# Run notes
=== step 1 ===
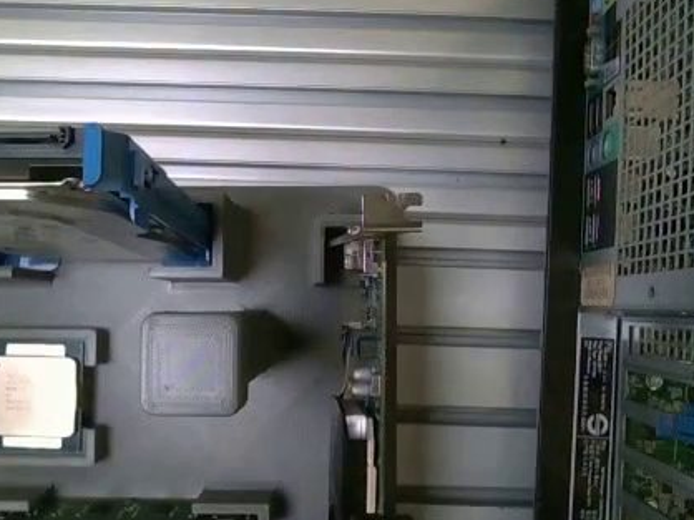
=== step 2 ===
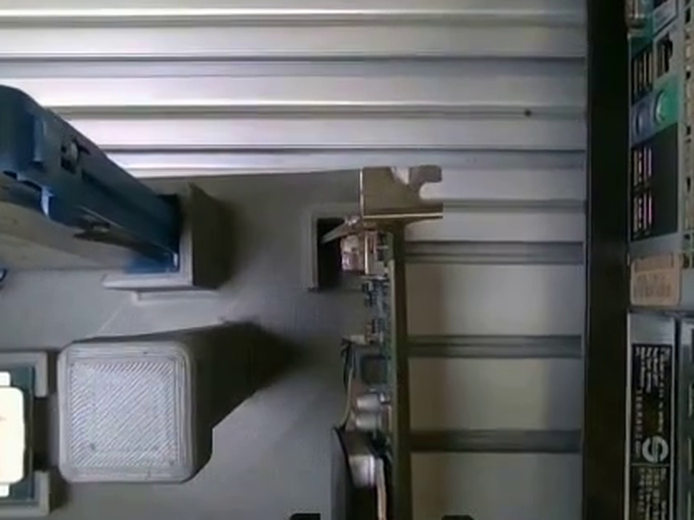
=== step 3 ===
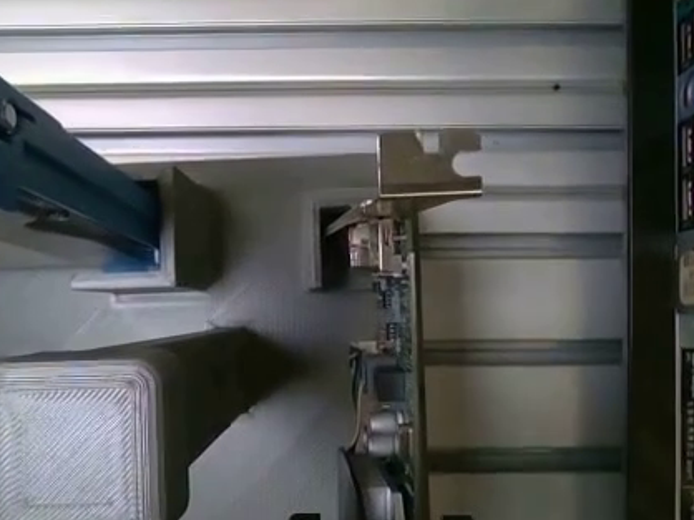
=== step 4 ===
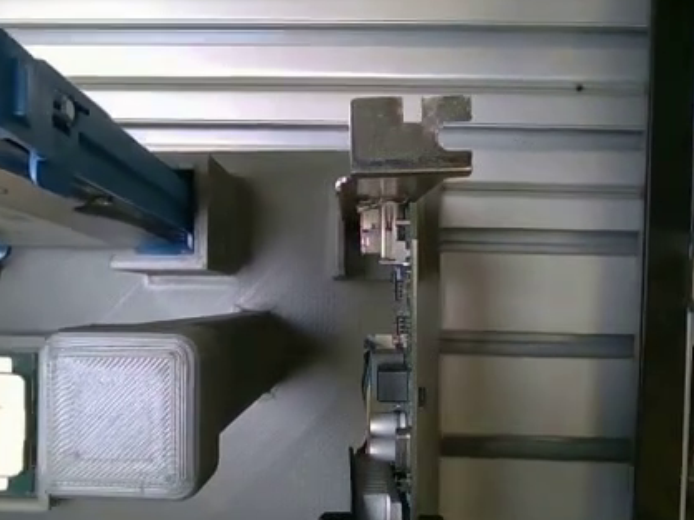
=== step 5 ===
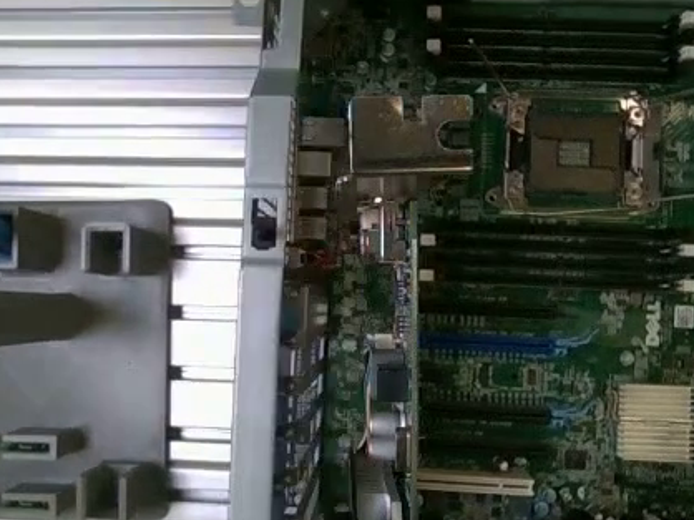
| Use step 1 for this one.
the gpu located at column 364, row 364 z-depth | 0.252 meters. |
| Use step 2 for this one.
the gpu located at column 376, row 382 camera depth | 0.198 meters. |
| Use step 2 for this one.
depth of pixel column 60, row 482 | 0.261 meters. |
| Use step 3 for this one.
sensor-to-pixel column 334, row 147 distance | 0.246 meters. |
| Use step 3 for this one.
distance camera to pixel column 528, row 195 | 0.245 meters. |
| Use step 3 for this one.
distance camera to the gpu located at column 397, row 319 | 0.170 meters. |
